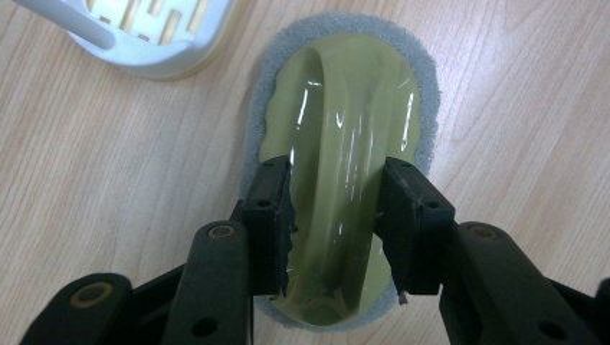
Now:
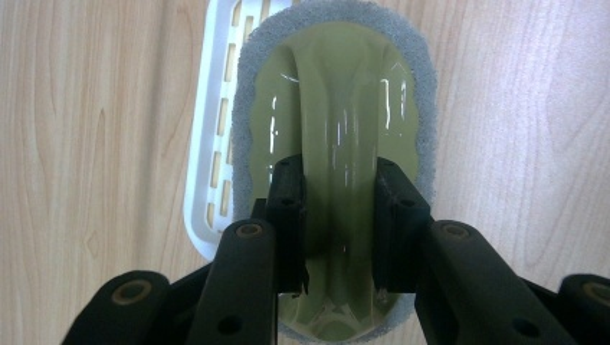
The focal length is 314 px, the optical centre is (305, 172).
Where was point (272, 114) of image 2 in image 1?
moved
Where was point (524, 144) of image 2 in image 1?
[479, 18]
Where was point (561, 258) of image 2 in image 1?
[481, 141]
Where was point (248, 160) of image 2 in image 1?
moved
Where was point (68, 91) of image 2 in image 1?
out of view
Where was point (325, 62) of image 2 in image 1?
moved
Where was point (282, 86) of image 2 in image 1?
moved
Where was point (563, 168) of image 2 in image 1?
[504, 52]
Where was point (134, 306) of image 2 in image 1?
on the gripper
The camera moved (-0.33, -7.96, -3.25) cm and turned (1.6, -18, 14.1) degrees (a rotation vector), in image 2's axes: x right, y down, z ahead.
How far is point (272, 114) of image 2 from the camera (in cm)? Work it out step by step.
In image 1: it moved, so can't triangulate
Estimated depth ≈ 11.2 cm
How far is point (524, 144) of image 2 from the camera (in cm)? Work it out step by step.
In image 1: (479, 18)
Lens distortion: small
With the camera's turn undone = (479, 18) rotated by (-1.6, 18, -14.1) degrees = (576, -67)
Parallax in y = -67 - 144 = -211 px
Pixels from centre = -67 - 172 = -239 px
Depth = (focal length · move down - pixels from centre · move ahead) / parallax = (314 · (-7.96) - (-239) · (-3.25)) / (-211) = (-2499.44 - 776.75) / (-211) = -3276.19 / (-211) = 15.5 cm
